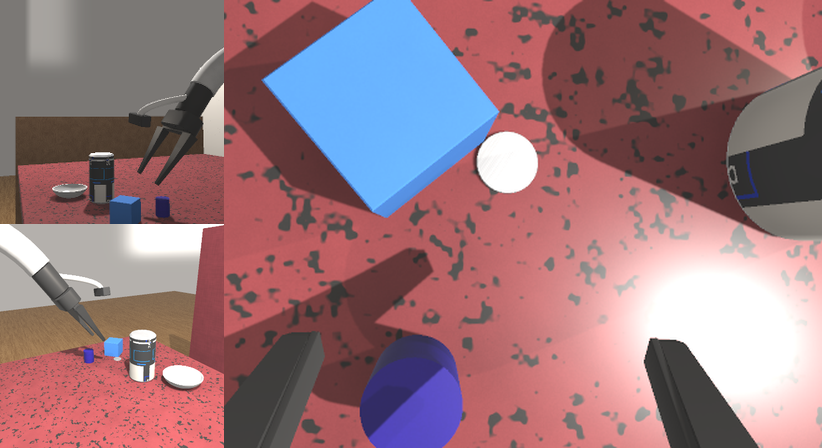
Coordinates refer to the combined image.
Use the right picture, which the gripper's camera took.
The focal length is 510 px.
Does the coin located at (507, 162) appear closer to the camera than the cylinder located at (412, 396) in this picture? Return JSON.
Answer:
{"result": false}
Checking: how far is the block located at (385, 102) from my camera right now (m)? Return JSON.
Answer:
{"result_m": 0.144}
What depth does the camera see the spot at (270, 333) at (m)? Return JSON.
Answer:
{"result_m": 0.181}
